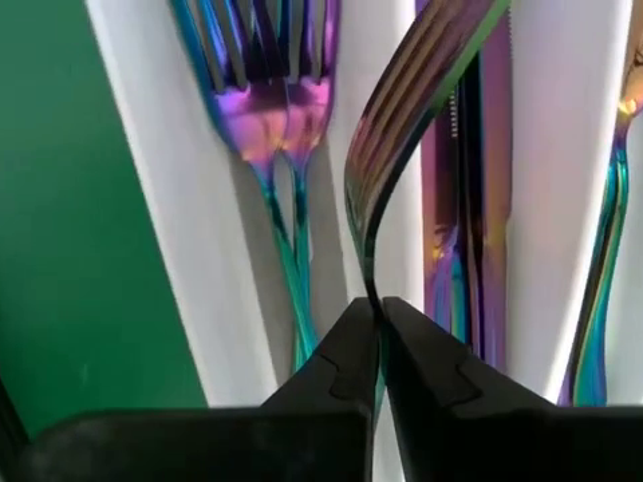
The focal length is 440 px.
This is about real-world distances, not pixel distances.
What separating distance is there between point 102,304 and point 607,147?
0.593ft

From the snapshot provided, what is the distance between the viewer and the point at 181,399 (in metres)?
0.18

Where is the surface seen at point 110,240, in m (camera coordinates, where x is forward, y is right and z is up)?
(0.152, -0.073, 0.000)

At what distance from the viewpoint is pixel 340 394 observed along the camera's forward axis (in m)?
0.06

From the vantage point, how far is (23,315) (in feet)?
0.50

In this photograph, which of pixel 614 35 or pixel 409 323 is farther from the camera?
pixel 614 35

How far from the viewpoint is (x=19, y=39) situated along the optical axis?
0.13 metres

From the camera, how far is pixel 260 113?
135 millimetres

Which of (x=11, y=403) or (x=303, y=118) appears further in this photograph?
(x=11, y=403)

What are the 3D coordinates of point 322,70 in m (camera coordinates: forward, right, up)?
(0.133, 0.000, 0.052)

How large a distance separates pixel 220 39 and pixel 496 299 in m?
0.13

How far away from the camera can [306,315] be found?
159 mm

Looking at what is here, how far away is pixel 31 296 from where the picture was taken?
0.500 feet

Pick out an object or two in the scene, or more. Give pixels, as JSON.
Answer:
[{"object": "fork", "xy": [406, 107]}]

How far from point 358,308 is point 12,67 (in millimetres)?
125

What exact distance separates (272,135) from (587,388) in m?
0.18

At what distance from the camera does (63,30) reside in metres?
0.13

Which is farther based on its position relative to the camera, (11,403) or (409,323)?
(11,403)
